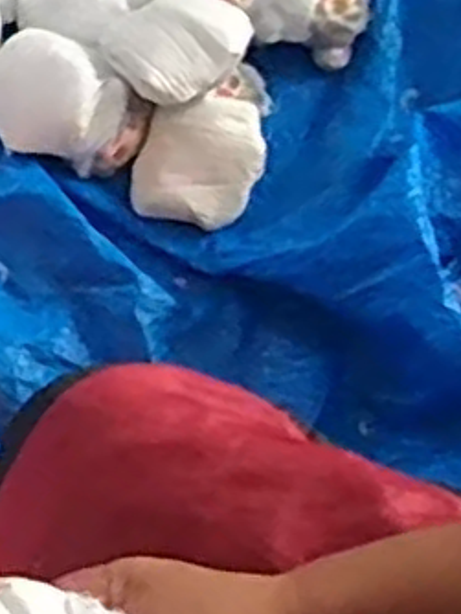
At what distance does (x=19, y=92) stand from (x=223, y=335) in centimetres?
31.6

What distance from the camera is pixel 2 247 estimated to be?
3.554 feet

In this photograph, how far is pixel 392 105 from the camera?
119.8cm

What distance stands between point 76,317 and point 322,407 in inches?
9.87

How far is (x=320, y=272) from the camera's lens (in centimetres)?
108.4

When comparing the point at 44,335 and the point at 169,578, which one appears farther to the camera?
the point at 44,335

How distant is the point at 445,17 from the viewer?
1.24m

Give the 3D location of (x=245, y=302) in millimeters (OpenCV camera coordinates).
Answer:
(14, -4, 1099)

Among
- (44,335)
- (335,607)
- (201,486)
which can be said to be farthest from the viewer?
(44,335)

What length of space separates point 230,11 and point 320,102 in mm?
139

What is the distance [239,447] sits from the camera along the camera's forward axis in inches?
26.30

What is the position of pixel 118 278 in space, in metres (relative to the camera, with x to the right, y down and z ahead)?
(-0.110, -0.028, 1.085)

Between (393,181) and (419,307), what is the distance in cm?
12.9

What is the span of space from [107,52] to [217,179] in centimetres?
16.7

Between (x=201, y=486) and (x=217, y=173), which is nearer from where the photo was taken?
(x=201, y=486)

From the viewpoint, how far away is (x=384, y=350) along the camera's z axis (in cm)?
104.3

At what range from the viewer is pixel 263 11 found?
1154mm

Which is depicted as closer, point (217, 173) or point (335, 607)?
point (335, 607)

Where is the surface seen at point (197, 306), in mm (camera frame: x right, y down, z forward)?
(-33, -1, 1097)

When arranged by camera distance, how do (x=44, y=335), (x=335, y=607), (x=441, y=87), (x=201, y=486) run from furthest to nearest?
(x=441, y=87) > (x=44, y=335) > (x=201, y=486) > (x=335, y=607)

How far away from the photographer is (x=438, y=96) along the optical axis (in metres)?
1.20

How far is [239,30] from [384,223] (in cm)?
25.0

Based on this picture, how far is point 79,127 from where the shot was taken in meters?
1.09
